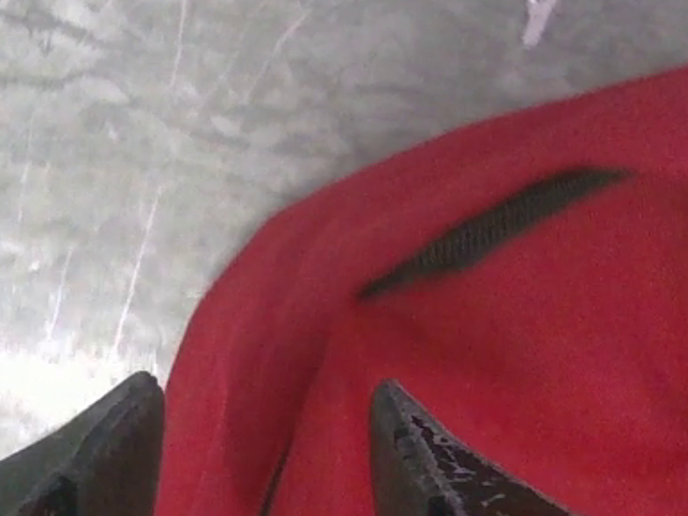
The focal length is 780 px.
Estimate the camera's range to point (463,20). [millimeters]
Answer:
roughly 248 mm
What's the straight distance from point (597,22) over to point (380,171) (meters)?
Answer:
roughly 0.084 m
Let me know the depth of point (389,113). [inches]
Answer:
roughly 9.9 in
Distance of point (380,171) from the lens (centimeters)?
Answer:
roughly 24.0 cm
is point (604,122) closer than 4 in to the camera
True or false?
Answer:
false
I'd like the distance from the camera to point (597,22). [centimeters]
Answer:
roughly 25.2 cm
